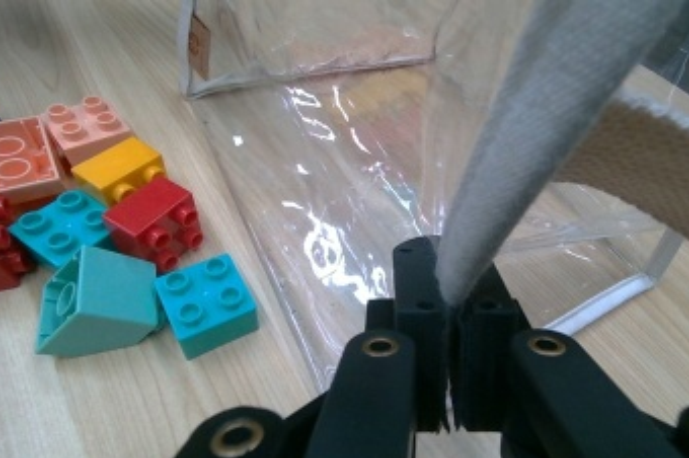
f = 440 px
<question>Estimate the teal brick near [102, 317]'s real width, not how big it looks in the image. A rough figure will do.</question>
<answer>5 cm</answer>
